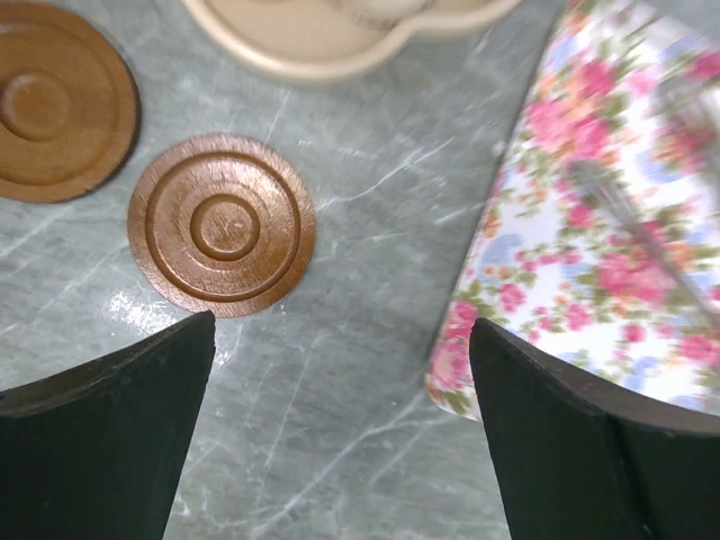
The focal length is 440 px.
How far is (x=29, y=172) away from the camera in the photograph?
0.247 metres

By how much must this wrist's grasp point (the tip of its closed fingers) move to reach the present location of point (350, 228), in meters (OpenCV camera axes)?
(0.001, -0.046, 0.138)

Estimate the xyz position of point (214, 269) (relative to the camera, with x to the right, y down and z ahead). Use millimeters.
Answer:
(-88, -2, 268)

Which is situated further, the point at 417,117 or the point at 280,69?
the point at 417,117

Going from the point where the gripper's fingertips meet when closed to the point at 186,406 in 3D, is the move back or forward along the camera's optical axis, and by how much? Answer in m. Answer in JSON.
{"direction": "back", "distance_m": 0.023}

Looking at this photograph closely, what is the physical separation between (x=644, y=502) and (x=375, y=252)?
0.778 ft

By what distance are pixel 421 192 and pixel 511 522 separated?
0.716 ft

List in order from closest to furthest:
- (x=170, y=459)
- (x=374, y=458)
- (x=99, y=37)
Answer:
(x=170, y=459), (x=99, y=37), (x=374, y=458)

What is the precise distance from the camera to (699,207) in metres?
0.325

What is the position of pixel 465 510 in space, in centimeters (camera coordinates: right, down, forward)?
(7.8, 17.3, 31.8)

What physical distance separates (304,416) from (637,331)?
0.251 m

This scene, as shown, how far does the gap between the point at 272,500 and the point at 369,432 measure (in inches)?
3.10

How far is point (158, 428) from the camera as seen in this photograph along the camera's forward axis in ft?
0.357

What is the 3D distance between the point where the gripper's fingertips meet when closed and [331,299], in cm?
14.1

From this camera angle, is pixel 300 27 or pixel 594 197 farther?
pixel 594 197

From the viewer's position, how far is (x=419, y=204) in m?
0.294

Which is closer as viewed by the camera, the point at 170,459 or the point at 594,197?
the point at 170,459

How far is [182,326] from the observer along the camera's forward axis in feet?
0.418

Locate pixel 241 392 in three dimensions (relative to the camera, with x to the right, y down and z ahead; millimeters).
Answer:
(-76, 77, 285)

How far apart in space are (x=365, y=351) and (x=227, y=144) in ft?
0.518

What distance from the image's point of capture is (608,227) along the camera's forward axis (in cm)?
31.4

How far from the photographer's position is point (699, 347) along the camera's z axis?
335mm

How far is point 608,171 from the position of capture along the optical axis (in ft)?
1.019

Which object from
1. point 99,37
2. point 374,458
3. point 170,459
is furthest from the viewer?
point 374,458

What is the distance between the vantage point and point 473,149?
0.973 ft

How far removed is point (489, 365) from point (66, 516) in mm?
103

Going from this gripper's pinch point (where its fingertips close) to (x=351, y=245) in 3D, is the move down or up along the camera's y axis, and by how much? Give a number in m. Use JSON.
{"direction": "up", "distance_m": 0.035}
